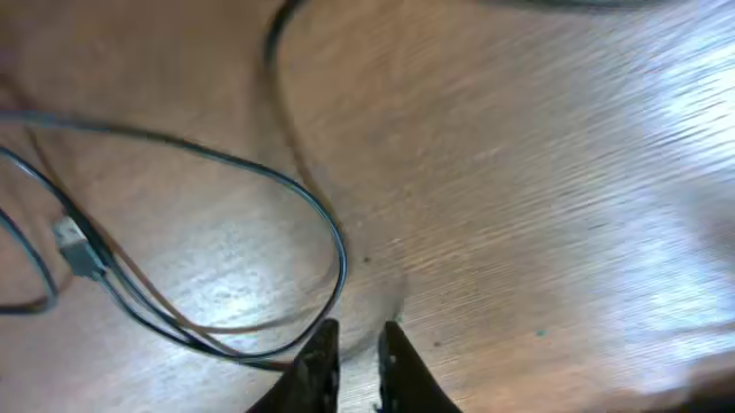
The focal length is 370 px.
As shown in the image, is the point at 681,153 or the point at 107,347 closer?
the point at 681,153

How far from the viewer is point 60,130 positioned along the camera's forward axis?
158 millimetres

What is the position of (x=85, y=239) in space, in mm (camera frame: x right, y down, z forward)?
(-139, 16, 182)

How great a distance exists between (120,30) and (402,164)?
0.386ft

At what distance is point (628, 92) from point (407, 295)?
12.2 centimetres

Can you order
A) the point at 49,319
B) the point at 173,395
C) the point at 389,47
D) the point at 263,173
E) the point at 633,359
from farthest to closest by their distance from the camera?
the point at 173,395 > the point at 49,319 > the point at 633,359 > the point at 263,173 > the point at 389,47

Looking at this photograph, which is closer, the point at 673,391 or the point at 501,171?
the point at 501,171

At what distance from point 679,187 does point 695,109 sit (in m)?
0.031

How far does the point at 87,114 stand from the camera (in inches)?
6.05

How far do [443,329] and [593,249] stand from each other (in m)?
0.079

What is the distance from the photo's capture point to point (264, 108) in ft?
0.478

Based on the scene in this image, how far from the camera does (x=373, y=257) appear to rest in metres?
0.173

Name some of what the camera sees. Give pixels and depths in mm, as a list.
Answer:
- small plug (79, 246): 184 mm

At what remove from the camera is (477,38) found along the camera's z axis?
0.128m

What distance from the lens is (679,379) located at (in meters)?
0.190

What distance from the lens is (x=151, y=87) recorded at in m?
0.146

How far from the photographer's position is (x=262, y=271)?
18.3 centimetres

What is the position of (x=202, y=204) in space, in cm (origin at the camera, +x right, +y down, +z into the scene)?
(-7.5, -0.1, 16.9)
